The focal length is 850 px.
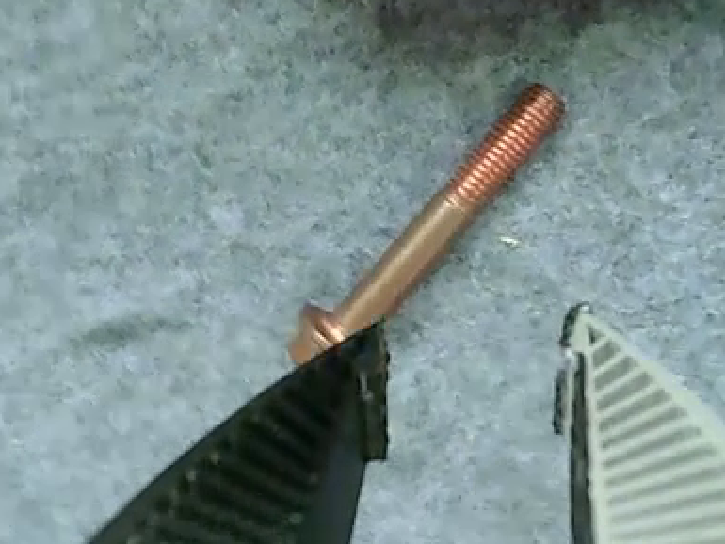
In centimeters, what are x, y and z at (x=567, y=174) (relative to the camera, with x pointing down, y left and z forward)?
(-2.0, -4.3, 17.3)

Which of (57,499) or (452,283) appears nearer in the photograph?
(452,283)

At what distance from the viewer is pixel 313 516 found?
0.327 ft

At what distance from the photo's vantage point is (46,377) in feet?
0.641

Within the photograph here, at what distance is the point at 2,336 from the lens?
0.195 metres

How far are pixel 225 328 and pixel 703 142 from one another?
0.109 meters

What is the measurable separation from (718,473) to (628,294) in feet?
0.290

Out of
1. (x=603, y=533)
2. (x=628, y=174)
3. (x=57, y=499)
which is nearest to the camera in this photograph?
(x=603, y=533)

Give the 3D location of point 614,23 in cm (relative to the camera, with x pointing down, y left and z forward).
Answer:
(-5.0, -5.1, 16.5)

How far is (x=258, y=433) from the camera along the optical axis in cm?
10.8

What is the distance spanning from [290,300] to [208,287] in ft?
0.059

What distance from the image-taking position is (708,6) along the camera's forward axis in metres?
0.163

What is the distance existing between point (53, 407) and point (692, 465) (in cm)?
14.7

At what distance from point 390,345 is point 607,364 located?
0.245 ft

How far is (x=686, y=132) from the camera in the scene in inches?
6.64

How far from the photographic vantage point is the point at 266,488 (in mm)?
100

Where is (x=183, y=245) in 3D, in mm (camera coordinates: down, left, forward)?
(-6, 38, 186)

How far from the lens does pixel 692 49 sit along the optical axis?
16.5 cm

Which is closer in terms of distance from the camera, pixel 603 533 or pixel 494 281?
pixel 603 533

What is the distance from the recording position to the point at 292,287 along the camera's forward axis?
7.28 inches

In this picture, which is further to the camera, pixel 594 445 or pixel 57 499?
pixel 57 499

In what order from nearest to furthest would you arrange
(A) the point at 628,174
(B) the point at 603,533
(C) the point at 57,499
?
(B) the point at 603,533
(A) the point at 628,174
(C) the point at 57,499
